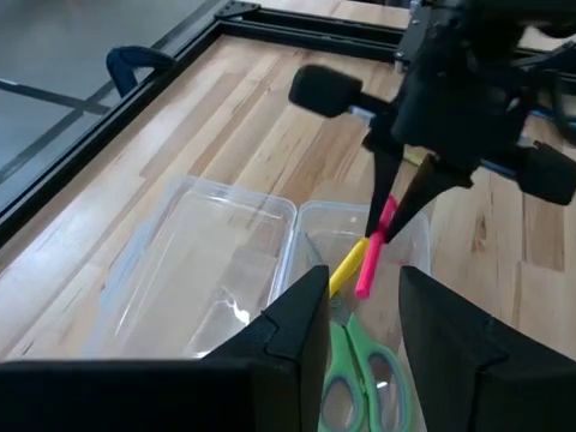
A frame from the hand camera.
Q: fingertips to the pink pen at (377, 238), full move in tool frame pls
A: 0.9 inches to the right, 2.4 inches down, 7.1 inches forward.
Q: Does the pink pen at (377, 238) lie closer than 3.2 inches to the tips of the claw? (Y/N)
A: N.
